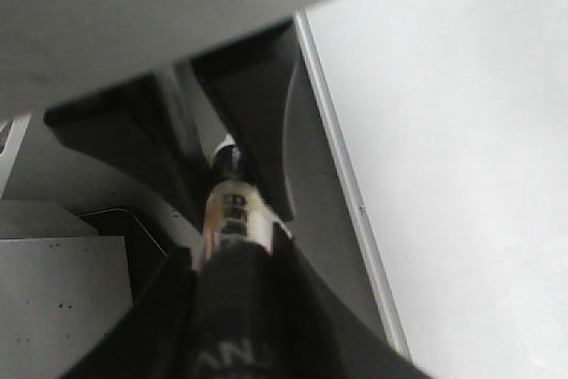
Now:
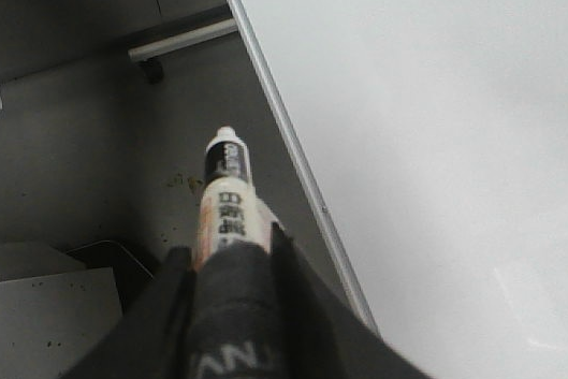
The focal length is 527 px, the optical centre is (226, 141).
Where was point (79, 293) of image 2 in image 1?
[92, 259]
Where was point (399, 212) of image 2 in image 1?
[443, 222]
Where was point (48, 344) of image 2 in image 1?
[60, 305]
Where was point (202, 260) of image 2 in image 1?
on the gripper
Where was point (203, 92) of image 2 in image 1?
hidden
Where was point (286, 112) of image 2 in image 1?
[332, 106]
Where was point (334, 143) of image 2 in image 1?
[381, 144]
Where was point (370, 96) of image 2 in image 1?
[428, 101]
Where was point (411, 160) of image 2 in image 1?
[464, 172]
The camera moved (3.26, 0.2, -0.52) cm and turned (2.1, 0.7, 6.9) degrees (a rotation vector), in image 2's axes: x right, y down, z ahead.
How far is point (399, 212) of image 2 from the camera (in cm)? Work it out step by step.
Same point in image 1: (443, 222)
Lens distortion: small
With the camera's turn undone = (443, 222) rotated by (-2.1, -0.7, -6.9) degrees = (446, 215)
Parallax in x = 446 - 399 = 47 px
Pixels from centre = 446 - 226 = 220 px
Depth = (focal length · move right - pixels from centre · move ahead) / parallax = (527 · 3.26 - 220 · (-0.52)) / 47 = (1718.02 - (-114.4)) / 47 = 1832.42 / 47 = 39.0 cm
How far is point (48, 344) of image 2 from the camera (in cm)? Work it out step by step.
Same point in image 1: (60, 305)
Lens distortion: small
With the camera's turn undone = (60, 305) rotated by (-2.1, -0.7, -6.9) degrees = (73, 347)
Parallax in x = 73 - 48 = 25 px
Pixels from centre = 73 - 226 = -153 px
Depth = (focal length · move right - pixels from centre · move ahead) / parallax = (527 · 3.26 - (-153) · (-0.52)) / 25 = (1718.02 - 79.56) / 25 = 1638.46 / 25 = 65.5 cm
